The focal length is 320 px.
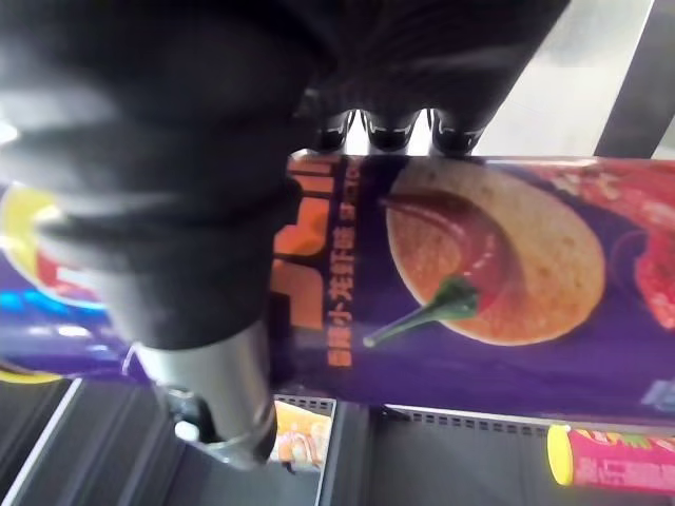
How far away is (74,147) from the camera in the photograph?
4.2 centimetres

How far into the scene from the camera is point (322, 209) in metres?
0.084

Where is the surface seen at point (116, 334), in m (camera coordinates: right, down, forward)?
(-0.056, 0.018, 0.083)

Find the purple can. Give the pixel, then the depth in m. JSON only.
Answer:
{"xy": [474, 274], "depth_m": 0.077}

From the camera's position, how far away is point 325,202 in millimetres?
85

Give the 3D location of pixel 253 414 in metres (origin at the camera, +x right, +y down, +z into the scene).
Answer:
(-0.017, 0.034, 0.073)

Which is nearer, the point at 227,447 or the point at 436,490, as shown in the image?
the point at 227,447

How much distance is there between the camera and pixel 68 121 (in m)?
0.040

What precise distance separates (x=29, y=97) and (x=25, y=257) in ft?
0.205

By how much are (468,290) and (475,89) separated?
0.149 ft

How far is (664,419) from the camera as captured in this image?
75 mm

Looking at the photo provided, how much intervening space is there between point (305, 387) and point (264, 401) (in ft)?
0.041

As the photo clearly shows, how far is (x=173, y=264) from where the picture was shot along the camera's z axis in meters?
0.050

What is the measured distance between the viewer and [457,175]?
0.086m

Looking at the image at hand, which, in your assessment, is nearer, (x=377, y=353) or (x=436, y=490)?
(x=377, y=353)

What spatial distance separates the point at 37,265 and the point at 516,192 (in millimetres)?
125

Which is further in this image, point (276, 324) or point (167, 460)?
point (167, 460)

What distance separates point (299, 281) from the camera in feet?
0.264
